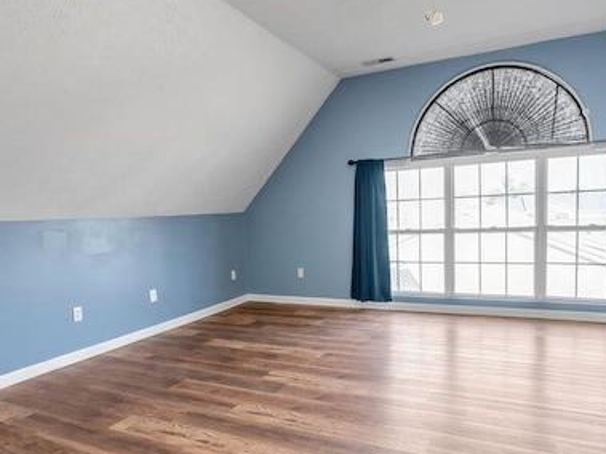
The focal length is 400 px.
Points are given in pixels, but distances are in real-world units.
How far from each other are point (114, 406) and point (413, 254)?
3.00 m

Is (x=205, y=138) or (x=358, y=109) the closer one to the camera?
(x=205, y=138)

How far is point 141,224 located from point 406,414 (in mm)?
3003

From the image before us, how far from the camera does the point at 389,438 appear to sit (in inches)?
78.1

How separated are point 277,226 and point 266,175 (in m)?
0.64

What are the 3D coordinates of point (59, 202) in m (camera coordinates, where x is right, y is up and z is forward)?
(-1.80, 0.19, 3.25)

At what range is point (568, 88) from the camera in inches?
131

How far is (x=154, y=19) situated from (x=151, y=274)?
2411 millimetres

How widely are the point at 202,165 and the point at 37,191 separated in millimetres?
1331

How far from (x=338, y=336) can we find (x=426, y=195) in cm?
176

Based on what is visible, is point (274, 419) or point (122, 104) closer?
point (274, 419)

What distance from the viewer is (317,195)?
15.4 feet

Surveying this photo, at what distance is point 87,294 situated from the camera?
357 centimetres

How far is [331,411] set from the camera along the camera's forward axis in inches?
90.6

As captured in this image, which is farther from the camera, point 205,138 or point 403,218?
point 403,218

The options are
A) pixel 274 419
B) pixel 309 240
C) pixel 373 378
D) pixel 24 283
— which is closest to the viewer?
pixel 274 419

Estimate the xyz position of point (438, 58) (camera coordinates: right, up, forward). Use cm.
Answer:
(134, 165, 377)

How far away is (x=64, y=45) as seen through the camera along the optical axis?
2.27 meters

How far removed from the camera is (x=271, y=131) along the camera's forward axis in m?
4.25

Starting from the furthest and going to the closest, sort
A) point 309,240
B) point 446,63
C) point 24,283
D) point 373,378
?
point 309,240 > point 446,63 > point 24,283 > point 373,378

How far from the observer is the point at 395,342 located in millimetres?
3313

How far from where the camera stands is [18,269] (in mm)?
3152

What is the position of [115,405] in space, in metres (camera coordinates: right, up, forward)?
(-1.12, -1.08, 2.62)
